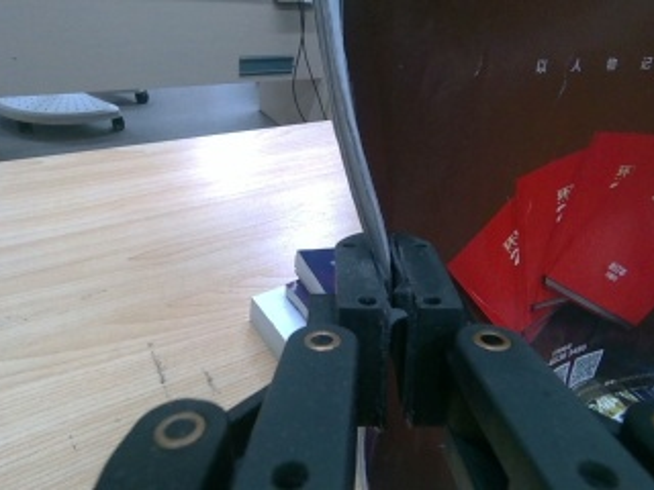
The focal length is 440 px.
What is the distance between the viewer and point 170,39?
53.02 inches

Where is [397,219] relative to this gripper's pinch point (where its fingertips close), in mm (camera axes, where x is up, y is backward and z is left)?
(15, -29, -10)

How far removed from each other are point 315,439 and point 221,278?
249mm

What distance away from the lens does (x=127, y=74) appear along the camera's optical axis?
52.45 inches

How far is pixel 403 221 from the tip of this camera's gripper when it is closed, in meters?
0.035

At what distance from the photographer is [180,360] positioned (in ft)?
0.769

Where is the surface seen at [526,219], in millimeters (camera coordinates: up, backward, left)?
(9, -153, -70)

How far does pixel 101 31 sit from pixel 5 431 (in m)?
1.336

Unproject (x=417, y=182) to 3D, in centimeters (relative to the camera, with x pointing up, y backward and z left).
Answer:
(1.9, -13.6, -2.8)

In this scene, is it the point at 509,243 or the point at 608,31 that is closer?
the point at 608,31

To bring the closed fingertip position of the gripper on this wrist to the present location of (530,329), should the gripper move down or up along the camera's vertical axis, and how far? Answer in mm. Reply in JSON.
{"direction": "down", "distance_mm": 27}

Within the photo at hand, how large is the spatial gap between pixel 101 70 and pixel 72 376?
1.321 metres

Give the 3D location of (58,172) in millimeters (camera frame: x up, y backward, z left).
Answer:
(62, -380, 230)

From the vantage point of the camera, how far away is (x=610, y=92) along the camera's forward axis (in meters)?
0.135

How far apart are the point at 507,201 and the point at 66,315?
0.779 ft

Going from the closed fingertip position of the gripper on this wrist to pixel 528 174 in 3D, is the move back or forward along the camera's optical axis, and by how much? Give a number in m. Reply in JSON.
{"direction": "forward", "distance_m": 0.033}

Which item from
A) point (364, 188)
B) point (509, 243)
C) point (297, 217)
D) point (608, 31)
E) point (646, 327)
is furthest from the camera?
point (297, 217)

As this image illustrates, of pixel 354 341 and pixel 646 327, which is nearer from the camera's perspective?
pixel 354 341

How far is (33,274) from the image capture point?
0.274 meters

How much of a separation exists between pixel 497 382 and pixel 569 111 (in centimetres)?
11.0

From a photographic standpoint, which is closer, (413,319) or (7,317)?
(413,319)

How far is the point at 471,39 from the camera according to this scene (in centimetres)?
11.7

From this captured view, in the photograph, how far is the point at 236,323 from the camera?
26.0 centimetres

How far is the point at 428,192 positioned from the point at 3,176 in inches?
14.74

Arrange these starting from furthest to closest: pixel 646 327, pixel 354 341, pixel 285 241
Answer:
pixel 285 241 > pixel 646 327 > pixel 354 341

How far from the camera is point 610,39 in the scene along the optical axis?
0.412ft

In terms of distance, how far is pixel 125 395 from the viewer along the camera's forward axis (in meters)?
0.214
